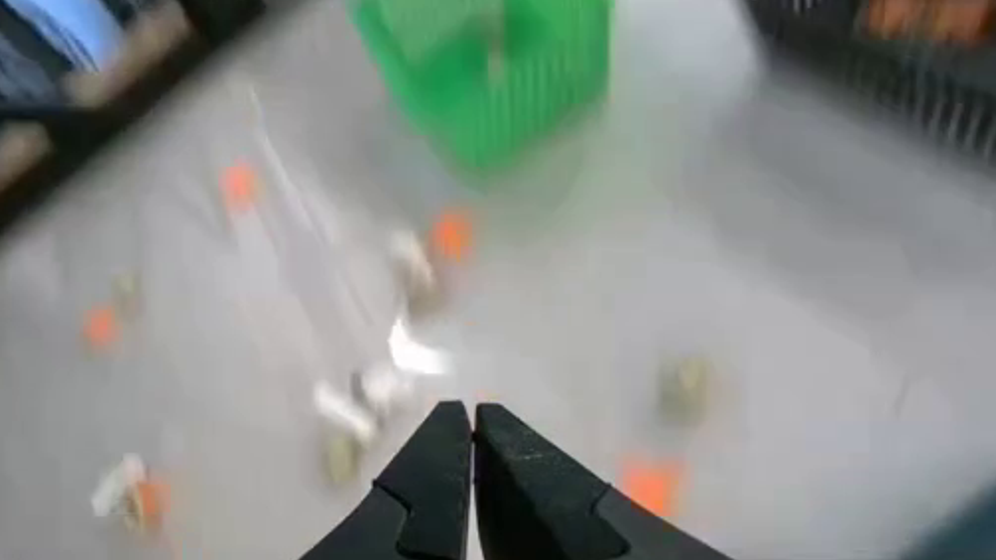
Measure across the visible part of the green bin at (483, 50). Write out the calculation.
Real span ≈ 12.1 cm
Edges: (381, 75), (608, 75)
Apparent span = 608 - 381 = 227 px
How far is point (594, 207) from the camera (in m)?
0.314
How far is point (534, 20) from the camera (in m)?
0.388
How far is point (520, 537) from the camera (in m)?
0.077
